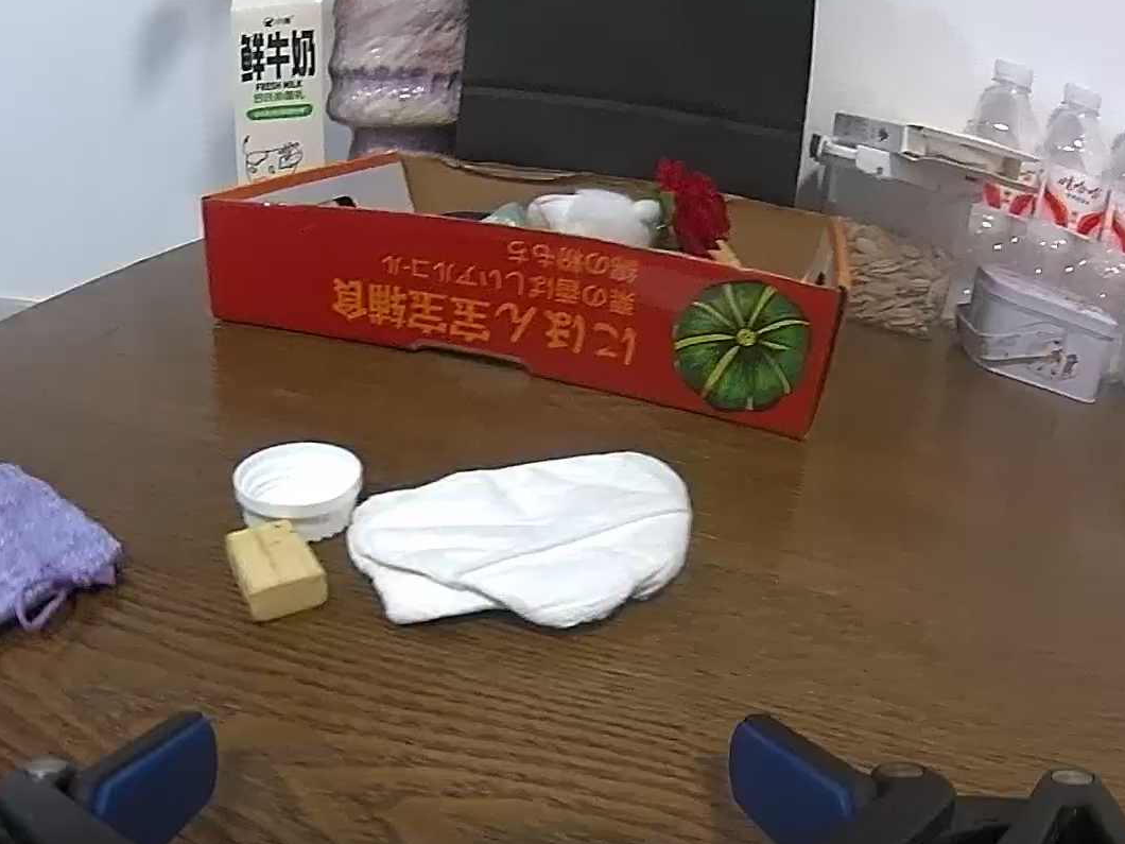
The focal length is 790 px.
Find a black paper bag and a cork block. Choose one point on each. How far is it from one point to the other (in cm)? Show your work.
Black paper bag: pixel (641, 19), depth ≈ 43.9 cm
Cork block: pixel (281, 581), depth ≈ 20.4 cm
Offset in the image plane ≈ 39.2 cm
Depth offset = 43.9 − 20.4 = 23.5 cm
Straight-line distance = √(offset in the image plane² + depth offset²) = √(39.2² + 23.5²) = 45.7 cm
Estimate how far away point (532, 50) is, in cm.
48.0
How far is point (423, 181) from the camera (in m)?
0.545
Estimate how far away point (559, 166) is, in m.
0.513
